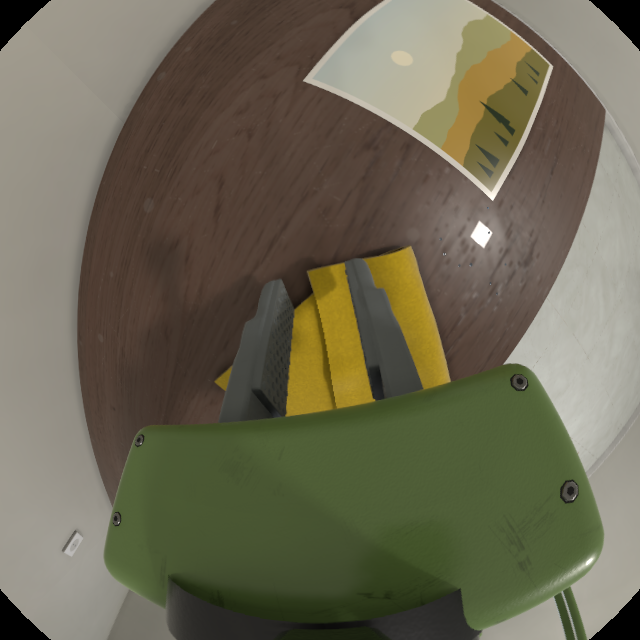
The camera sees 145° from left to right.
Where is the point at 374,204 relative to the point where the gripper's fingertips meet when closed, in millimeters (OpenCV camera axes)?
(38, -51, 9)

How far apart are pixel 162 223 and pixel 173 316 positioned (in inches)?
3.10

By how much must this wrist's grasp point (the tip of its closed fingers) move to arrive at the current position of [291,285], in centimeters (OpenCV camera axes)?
(-1.9, 0.1, 3.1)

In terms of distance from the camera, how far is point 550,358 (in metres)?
1.008

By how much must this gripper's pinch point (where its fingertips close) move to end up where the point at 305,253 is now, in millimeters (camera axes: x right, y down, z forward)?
(-8, -20, 23)

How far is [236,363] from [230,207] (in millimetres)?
124

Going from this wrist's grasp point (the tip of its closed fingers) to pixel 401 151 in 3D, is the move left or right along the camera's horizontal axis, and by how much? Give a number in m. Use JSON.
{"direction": "right", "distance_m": 0.057}

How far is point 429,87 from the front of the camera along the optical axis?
114 millimetres

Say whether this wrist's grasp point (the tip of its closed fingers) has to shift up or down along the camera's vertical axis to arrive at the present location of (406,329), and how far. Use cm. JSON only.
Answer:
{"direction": "down", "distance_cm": 3.2}

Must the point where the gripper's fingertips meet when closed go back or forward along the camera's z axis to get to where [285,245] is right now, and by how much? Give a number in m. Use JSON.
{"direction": "forward", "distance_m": 0.022}

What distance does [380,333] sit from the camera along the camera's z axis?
0.078 m

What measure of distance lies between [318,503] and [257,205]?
17.0 cm

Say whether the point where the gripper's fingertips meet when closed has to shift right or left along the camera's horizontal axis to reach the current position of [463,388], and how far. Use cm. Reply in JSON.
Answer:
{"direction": "right", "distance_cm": 3.0}

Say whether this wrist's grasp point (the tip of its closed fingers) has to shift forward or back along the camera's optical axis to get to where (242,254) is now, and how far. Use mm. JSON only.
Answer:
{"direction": "forward", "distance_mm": 26}

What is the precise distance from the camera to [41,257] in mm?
133

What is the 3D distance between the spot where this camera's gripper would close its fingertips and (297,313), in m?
0.041

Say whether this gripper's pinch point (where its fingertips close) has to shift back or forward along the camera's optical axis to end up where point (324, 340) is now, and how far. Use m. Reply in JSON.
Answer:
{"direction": "forward", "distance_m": 0.039}

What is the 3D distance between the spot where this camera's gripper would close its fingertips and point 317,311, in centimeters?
3.6

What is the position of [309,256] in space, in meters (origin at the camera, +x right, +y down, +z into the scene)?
(-0.007, -0.043, 0.167)

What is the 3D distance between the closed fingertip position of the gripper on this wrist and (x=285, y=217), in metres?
0.051
